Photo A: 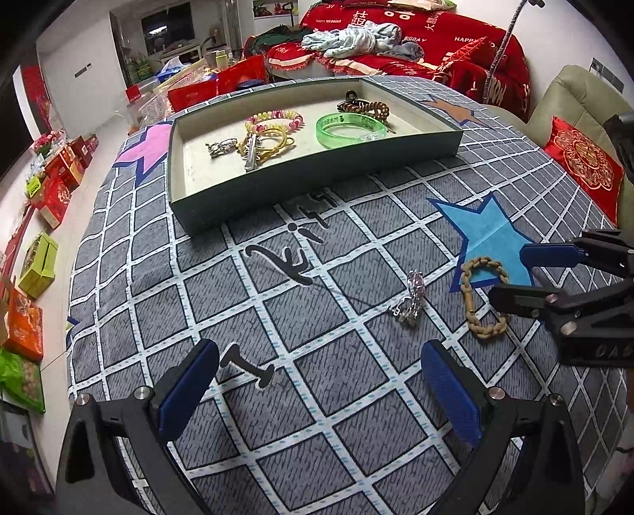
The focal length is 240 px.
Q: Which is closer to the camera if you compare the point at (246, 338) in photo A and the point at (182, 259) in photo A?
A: point at (246, 338) in photo A
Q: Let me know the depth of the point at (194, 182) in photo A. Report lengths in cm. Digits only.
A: 20.4
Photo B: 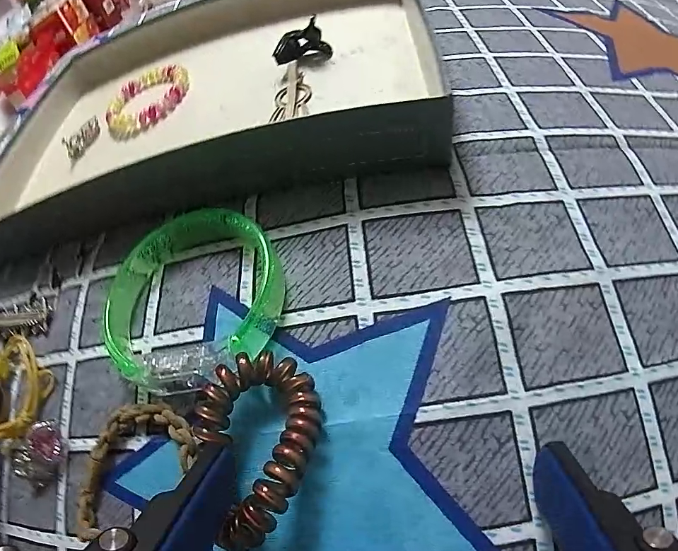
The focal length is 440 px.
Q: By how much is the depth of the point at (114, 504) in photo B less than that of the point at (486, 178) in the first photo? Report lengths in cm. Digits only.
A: 8.7
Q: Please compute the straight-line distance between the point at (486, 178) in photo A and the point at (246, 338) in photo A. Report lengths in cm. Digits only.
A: 28.1
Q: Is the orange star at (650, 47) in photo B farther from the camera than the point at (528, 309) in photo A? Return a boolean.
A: True
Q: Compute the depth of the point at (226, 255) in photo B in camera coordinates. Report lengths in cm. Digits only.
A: 17.5
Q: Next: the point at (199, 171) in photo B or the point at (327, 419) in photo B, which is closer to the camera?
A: point at (327, 419) in photo B
